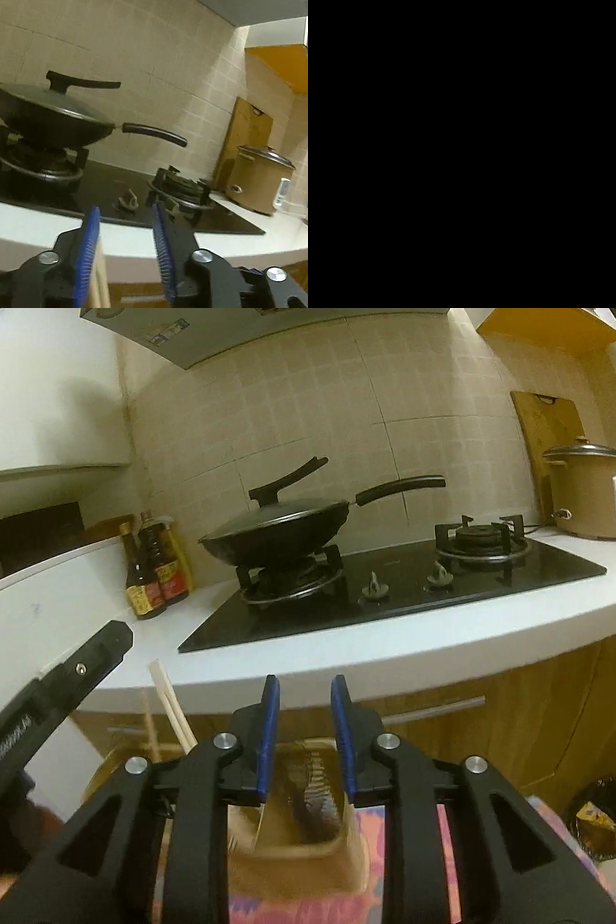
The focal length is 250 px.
Give an estimate of the distance between the surface at (175, 196) and the surface at (132, 95). (Unit: cm)

42.0 cm.

Which is farther away in this picture, the surface at (173, 22) or the surface at (233, 105)?

The surface at (233, 105).

How far back from the lens is the surface at (37, 37)? (Unit: cm)

67.9 cm.

The surface at (175, 196) is how far from the camera? (Unit: cm)

66.3 cm.

